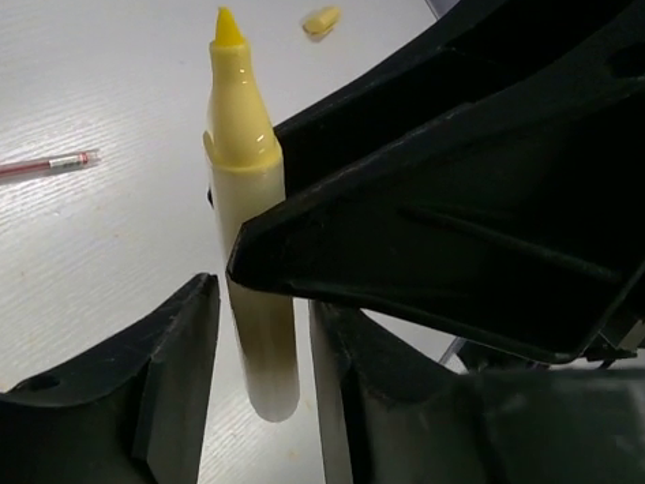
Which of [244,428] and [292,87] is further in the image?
[292,87]

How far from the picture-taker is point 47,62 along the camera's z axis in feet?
1.141

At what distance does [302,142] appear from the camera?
0.124m

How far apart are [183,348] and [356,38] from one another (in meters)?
0.554

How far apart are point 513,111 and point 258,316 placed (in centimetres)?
6.9

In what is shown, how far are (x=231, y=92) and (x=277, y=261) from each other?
33mm

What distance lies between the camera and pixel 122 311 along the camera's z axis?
0.336m

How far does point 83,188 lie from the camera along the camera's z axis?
1.118ft

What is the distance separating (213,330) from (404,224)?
0.060 m

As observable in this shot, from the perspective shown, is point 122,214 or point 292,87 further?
point 292,87

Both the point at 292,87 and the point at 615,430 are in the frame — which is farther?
the point at 292,87

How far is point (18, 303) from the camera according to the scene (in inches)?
11.68

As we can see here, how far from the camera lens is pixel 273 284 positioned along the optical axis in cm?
10.8

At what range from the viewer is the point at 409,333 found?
50.6 cm

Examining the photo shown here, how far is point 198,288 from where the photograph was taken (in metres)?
0.125

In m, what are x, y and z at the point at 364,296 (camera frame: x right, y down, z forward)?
(0.009, 0.011, 0.114)

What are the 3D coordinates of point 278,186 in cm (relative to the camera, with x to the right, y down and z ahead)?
(-0.9, -1.1, 10.6)
